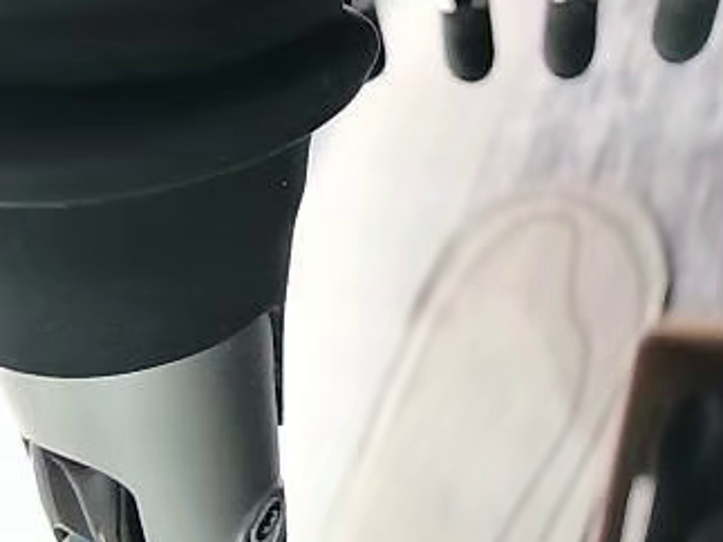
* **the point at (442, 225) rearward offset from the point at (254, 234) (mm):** 1041
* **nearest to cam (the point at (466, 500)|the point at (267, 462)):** point at (267, 462)
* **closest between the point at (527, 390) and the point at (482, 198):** point at (527, 390)
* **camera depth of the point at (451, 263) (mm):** 1046
